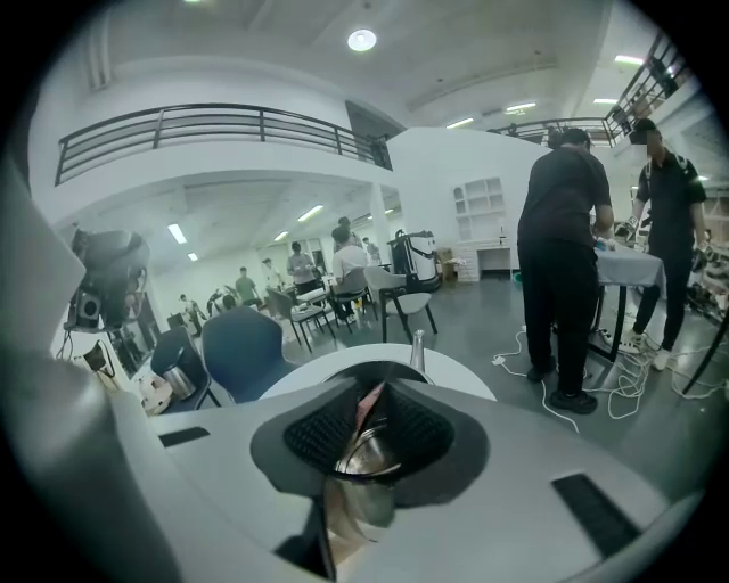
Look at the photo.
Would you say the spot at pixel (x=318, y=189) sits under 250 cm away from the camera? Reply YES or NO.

NO

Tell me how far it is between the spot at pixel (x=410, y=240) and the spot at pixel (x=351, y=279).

1.681 m

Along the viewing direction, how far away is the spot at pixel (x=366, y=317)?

2.830 m

